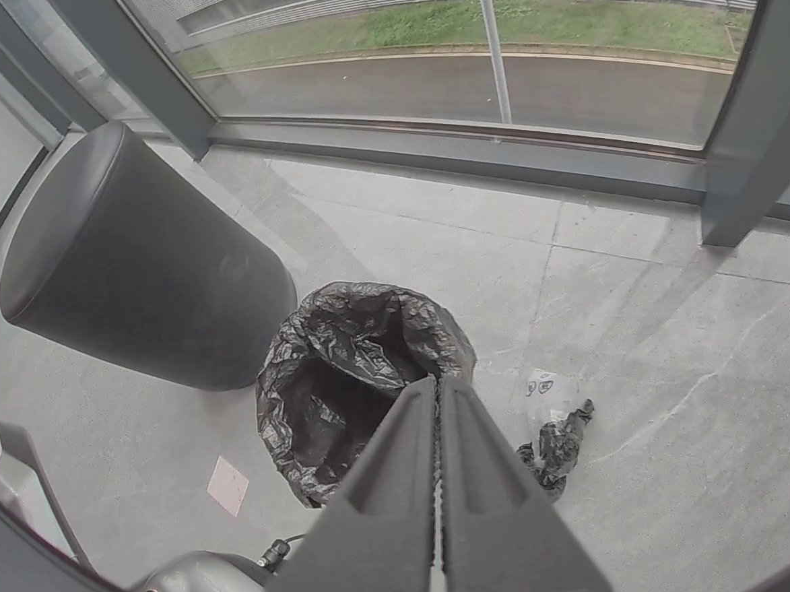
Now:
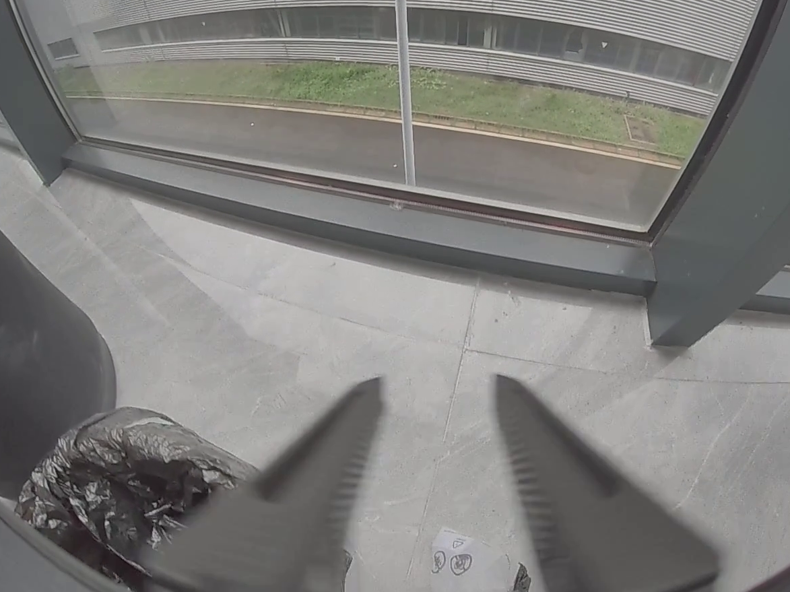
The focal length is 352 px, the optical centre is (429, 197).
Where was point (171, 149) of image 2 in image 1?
[302, 116]
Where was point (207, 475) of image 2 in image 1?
[402, 297]
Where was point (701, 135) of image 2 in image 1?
[733, 67]
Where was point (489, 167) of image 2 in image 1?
[564, 103]
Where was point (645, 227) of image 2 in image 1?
[701, 145]
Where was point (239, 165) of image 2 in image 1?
[363, 121]
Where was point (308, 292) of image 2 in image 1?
[432, 211]
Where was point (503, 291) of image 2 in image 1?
[581, 201]
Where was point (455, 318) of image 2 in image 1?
[544, 222]
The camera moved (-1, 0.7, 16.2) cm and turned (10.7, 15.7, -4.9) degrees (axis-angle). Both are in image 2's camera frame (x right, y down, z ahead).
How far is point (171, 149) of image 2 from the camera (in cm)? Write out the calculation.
In image 1: (302, 116)
Lens distortion: too large to triangulate
Estimated depth ~ 66.5 cm
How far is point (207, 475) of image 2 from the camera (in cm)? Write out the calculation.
In image 1: (402, 297)
Lens distortion: too large to triangulate
Estimated depth ~ 14.2 cm
